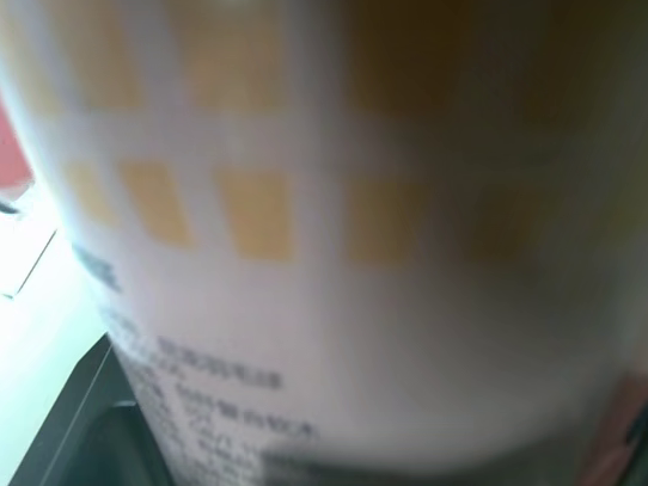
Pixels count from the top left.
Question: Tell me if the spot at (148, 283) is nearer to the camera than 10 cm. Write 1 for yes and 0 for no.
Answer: 1

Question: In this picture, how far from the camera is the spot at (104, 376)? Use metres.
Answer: Approximately 0.063 m

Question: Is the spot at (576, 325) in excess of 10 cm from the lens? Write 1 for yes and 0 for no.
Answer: 0

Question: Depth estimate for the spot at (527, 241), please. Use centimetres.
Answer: Approximately 4.6 cm

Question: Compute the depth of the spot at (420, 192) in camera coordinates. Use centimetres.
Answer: Approximately 4.3 cm

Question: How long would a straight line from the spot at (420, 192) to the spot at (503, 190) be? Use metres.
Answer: Approximately 0.008 m

